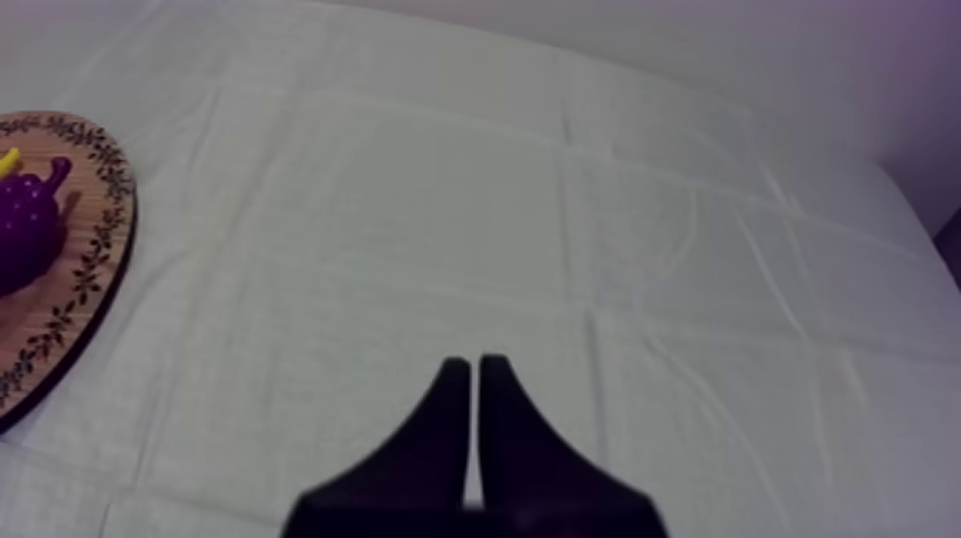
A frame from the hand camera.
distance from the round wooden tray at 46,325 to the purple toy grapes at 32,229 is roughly 6.1 cm
